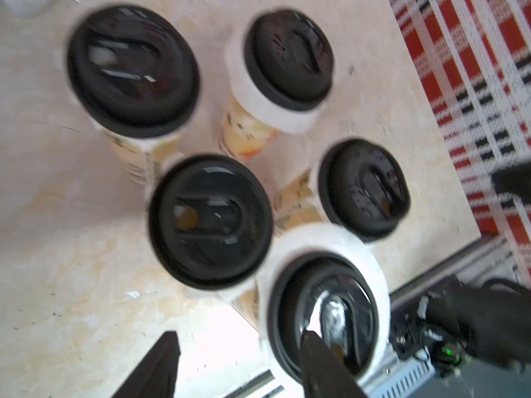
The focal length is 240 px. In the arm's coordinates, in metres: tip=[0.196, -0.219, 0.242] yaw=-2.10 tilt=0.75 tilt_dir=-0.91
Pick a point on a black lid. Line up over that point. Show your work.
Black lid: pixel (209, 213)
Where the gripper would land: (180, 290)
Gap right in the image ≈ -0.001 m
Gap up in the image ≈ 0.060 m
Image right, in the arm's axes = (cos(yaw), sin(yaw)) = (cos(-2.10), sin(-2.10)) = (-0.505, -0.863)
Image up, in the arm's axes = (-sin(yaw), cos(yaw)) = (0.863, -0.505)
Move = gap right * image right + gap up * image up = -0.001 * (-0.505, -0.863) + 0.060 * (0.863, -0.505) = (0.052, -0.029) m
Target = tip + move = (0.196, -0.219) + (0.052, -0.029) = (0.248, -0.248) m
Length of the move = sqrt(0.052^2 + (-0.029)^2) = 0.060 m
Lined up before moving (within 0.02 m)? 0.060 >= 0.02, so no
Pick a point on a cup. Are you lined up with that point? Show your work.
Cup: pixel (278, 50)
Where the gripper would land: (180, 290)
Gap right in the image ≈ 0.048 m
Gap up in the image ≈ 0.182 m
Image right, in the arm's axes = (cos(yaw), sin(yaw)) = (cos(-2.10), sin(-2.10)) = (-0.505, -0.863)
Image up, in the arm's axes = (-sin(yaw), cos(yaw)) = (0.863, -0.505)
Move = gap right * image right + gap up * image up = 0.048 * (-0.505, -0.863) + 0.182 * (0.863, -0.505) = (0.133, -0.133) m
Target = tip + move = (0.196, -0.219) + (0.133, -0.133) = (0.329, -0.352) m
Length of the move = sqrt(0.133^2 + (-0.133)^2) = 0.188 m
Lined up (within 0.02 m)? 0.188 >= 0.02, so no
